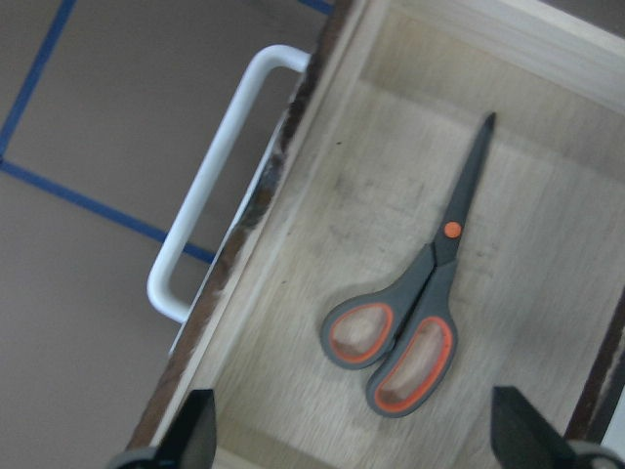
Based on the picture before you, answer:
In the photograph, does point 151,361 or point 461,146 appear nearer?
point 461,146

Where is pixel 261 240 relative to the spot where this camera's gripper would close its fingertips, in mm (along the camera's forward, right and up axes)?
(80, -41, 55)

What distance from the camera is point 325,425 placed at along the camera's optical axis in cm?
28.1

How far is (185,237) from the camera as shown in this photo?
25.5cm

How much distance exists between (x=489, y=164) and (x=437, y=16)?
98 millimetres

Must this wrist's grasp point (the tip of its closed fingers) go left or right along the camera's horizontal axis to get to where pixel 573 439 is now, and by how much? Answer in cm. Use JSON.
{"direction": "right", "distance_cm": 10.4}

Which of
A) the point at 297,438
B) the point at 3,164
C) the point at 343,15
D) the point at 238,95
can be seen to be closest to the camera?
the point at 343,15

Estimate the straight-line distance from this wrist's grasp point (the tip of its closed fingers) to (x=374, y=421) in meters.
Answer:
0.14

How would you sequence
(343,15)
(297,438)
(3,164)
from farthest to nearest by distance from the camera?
(3,164), (297,438), (343,15)

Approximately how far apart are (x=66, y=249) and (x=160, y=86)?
159mm

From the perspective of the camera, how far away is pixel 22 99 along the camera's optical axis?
37.6cm

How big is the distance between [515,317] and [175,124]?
1.000 feet

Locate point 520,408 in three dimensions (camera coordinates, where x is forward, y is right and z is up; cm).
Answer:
(12.9, 5.8, -5.0)

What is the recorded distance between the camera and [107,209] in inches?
15.04

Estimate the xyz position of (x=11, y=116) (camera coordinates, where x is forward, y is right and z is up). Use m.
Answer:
(0.375, -0.255, 0.098)

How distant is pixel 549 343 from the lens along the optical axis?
0.931ft

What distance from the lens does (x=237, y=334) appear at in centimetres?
27.9

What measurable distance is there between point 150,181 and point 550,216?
1.012 ft

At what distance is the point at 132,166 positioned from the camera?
15.14 inches

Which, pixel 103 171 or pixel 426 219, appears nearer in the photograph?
pixel 426 219

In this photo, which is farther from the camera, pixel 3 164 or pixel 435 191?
pixel 3 164

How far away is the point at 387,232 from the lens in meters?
0.29

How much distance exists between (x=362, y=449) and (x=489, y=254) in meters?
0.15

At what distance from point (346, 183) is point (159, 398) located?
16.2 cm

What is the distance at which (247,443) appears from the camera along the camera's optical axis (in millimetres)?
280

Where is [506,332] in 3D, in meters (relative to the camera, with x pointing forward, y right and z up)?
(0.284, 0.119, -0.062)

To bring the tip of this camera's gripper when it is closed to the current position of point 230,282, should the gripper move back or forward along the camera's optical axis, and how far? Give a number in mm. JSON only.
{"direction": "forward", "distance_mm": 63}
